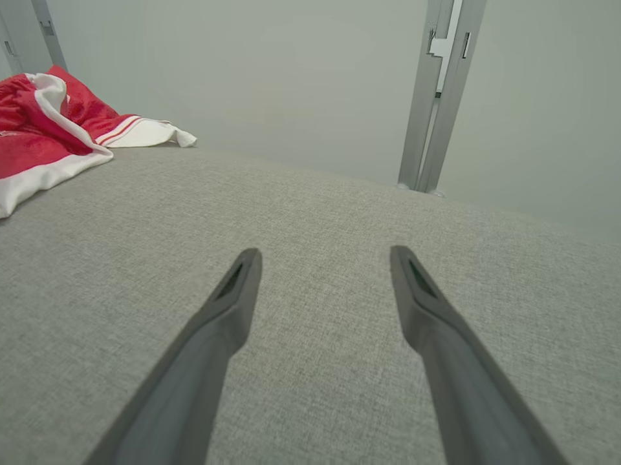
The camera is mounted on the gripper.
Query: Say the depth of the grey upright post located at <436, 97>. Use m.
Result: 0.528 metres.
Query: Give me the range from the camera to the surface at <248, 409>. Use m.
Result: 0.135 metres.
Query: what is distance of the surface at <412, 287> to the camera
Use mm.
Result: 87 millimetres.
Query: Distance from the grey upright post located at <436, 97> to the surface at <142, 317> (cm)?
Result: 54.0 centimetres.
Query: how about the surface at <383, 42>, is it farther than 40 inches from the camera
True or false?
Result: False.
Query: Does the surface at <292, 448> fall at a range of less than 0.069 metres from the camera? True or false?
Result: False.
